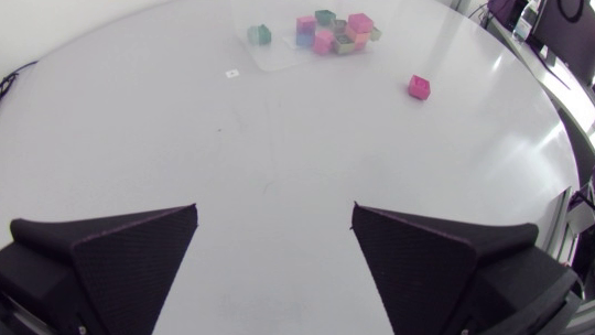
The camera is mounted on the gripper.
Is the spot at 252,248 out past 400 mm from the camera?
nope
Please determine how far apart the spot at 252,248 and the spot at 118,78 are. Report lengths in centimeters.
Estimated: 34.9 cm.
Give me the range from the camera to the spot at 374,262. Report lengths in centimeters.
Roughly 9.1 cm.
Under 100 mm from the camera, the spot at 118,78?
nope
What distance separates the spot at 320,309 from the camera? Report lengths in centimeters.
It's about 20.2 cm away.
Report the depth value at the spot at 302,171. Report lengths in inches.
Estimated at 10.7 in.
